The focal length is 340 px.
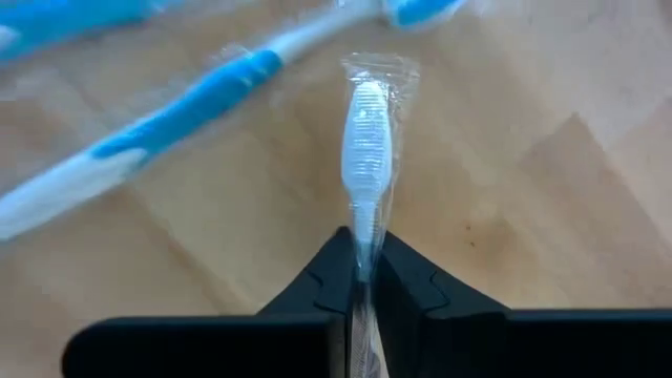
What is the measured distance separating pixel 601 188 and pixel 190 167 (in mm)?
148

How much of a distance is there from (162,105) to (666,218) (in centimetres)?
18.9

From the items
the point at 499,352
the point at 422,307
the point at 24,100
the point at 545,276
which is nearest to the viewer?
the point at 499,352

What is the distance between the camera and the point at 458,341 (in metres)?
0.048

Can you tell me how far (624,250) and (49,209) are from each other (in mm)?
206

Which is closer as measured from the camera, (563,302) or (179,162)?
(179,162)

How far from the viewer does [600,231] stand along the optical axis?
130 mm

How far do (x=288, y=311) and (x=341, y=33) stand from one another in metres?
0.087

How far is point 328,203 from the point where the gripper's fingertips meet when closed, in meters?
0.020

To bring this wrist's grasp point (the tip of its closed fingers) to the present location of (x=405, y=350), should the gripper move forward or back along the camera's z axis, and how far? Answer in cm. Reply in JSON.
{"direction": "back", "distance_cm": 3.9}

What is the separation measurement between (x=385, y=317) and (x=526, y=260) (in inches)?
3.01

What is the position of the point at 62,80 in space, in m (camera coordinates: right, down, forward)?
(-0.083, -0.032, 0.103)

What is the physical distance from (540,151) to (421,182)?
4.5 cm

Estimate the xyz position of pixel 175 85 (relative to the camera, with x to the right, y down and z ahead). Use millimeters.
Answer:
(-50, -31, 106)

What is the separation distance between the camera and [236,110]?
0.358 ft

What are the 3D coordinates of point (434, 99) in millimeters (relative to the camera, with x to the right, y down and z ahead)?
(33, -29, 115)

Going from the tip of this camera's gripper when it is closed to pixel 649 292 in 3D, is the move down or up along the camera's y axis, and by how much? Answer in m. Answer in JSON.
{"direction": "down", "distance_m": 0.025}

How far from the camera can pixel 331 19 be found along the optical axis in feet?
0.352

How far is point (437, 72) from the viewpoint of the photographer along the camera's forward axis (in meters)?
0.114

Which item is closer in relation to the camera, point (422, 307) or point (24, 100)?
point (422, 307)

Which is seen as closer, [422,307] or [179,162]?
[422,307]

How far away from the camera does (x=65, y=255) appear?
11.1 cm

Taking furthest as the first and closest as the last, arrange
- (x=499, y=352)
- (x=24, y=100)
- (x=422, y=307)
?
(x=24, y=100) > (x=422, y=307) > (x=499, y=352)

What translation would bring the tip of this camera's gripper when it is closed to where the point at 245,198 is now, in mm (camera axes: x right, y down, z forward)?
(-41, -14, 5)

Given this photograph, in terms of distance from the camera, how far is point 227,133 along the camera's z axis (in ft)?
0.361

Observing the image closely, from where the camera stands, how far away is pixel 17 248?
0.357ft

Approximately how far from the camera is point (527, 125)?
0.120 metres
